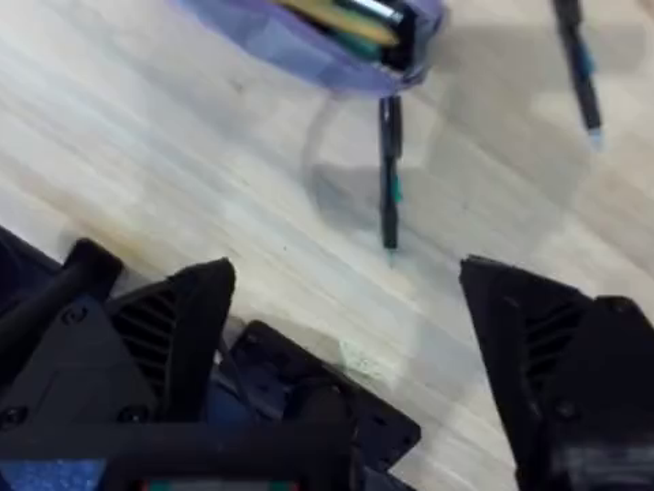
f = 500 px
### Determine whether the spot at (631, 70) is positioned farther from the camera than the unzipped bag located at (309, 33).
yep

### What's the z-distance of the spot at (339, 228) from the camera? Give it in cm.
42.1 centimetres

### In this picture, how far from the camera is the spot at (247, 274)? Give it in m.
0.451 metres

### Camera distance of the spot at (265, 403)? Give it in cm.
48.3 centimetres

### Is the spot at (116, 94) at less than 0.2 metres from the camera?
nope

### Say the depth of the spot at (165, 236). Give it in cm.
44.8 centimetres

